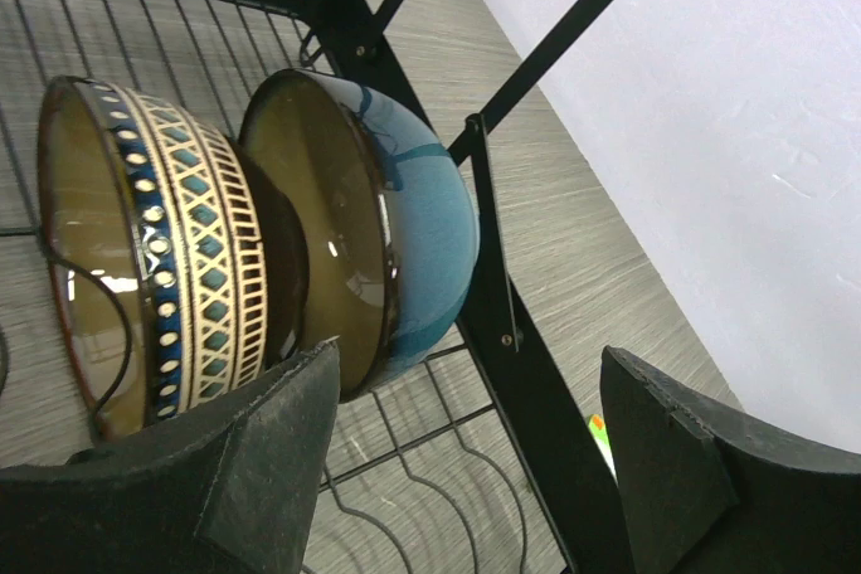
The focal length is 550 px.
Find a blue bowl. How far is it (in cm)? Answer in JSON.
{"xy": [350, 155], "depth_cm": 16.5}
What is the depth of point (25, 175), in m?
0.221
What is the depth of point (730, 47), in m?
0.476
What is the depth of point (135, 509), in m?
0.061
